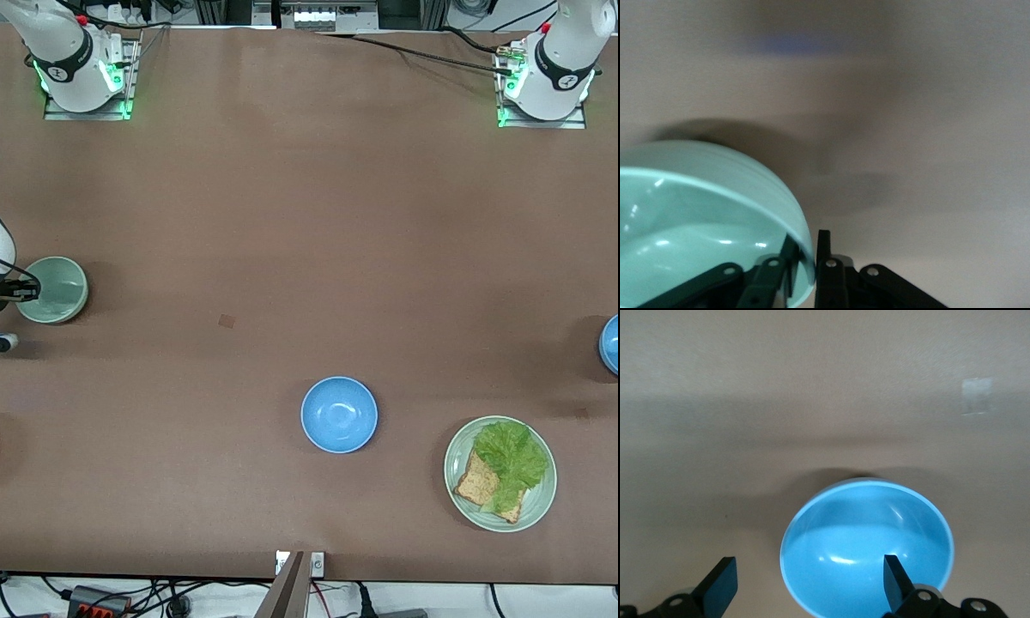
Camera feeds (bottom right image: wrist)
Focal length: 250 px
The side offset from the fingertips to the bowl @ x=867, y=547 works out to 49mm right.
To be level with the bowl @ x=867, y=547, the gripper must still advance 75mm.
